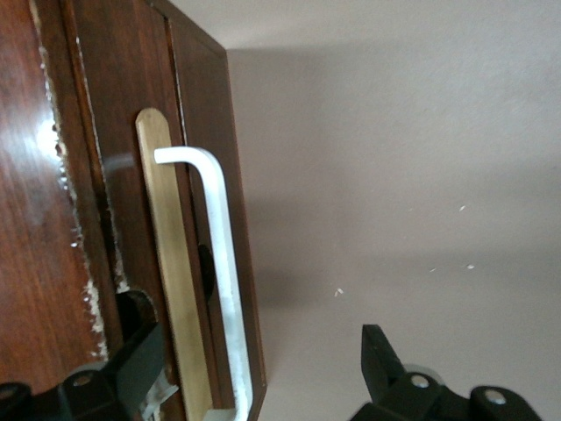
Input: Give me the range from the camera to the point at 387,168. (Unit: millimetres) Just the number.
Output: 304
Input: please estimate depth for the handle located at 229,291
(Unit: millimetres) Just the number.
Output: 179
Input: How far apart are the point at 389,196 and the handle located at 229,291 in real space, point to point in millimetres? Just the number.
Output: 188
